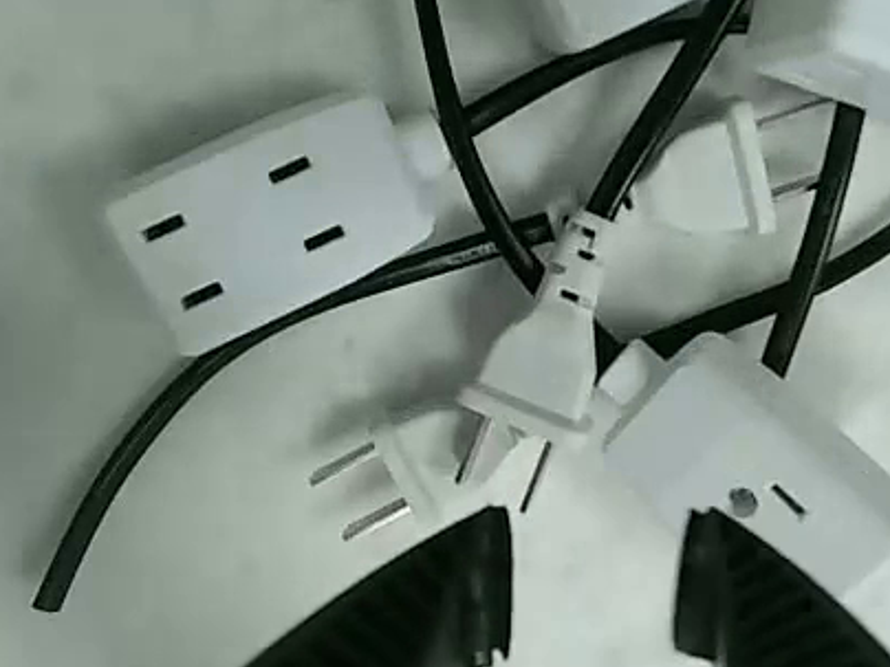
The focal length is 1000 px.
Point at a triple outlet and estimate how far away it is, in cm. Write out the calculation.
Location: (267, 212)
Endpoints: (141, 281), (405, 149)
Apparent size = sqrt((405 - 141)^2 + (281 - 149)^2) = 295 px
Physical size: about 4.8 cm
Depth = focal length * physical size / apparent size = 1000 * 4.8 / 295 = 16.3 cm
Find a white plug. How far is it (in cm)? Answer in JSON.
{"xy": [534, 375], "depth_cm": 17.4}
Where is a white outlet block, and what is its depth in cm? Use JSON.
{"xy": [754, 450], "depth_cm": 16.4}
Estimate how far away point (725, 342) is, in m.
0.178
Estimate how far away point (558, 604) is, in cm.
21.0
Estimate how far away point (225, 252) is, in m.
0.164
